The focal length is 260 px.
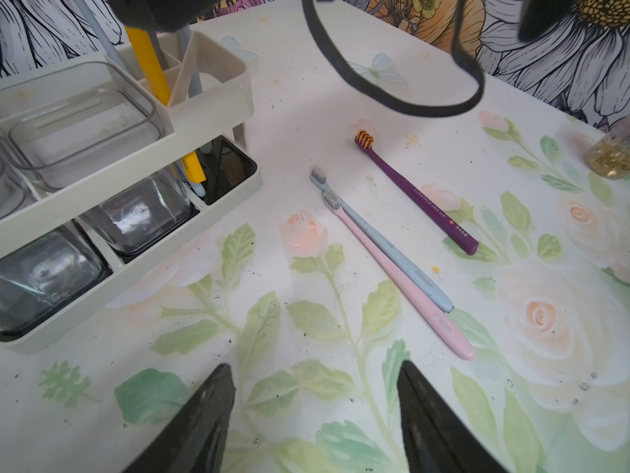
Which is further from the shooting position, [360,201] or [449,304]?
[360,201]

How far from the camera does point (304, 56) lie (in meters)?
0.433

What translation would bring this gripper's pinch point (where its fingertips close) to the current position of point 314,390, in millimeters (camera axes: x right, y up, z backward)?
(-1, -55, -97)

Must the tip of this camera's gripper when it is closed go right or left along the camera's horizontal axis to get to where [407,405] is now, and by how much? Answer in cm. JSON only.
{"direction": "right", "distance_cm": 2.9}

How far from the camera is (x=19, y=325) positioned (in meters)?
0.180

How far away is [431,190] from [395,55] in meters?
0.298

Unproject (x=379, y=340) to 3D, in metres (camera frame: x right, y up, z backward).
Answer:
(0.052, -0.078, -0.215)

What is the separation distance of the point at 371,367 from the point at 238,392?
98mm

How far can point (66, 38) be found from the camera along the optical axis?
1.217 ft

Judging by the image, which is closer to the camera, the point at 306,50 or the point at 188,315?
the point at 188,315

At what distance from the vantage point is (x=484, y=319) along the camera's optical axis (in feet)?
0.758

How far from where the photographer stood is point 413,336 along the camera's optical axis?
8.61 inches

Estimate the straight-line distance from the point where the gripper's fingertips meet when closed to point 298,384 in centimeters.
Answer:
11.2

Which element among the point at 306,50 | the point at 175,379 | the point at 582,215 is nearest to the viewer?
the point at 175,379

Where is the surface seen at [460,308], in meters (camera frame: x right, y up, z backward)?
(0.129, -0.059, -0.235)

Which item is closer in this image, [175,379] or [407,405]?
[407,405]

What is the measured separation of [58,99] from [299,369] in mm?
240

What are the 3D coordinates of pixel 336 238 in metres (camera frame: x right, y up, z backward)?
(0.021, -0.001, -0.260)

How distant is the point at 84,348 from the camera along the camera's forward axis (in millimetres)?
195

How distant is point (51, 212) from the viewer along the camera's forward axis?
143mm

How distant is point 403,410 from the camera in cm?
9.2

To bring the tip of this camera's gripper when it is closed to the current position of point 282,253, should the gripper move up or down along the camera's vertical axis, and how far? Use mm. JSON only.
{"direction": "up", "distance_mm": 34}

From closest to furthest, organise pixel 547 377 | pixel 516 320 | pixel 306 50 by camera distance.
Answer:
1. pixel 547 377
2. pixel 516 320
3. pixel 306 50

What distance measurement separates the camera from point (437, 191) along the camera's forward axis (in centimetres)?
30.4

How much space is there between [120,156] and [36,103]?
7.2 centimetres

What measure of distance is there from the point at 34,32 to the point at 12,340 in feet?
1.311

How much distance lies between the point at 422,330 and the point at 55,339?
27.9cm
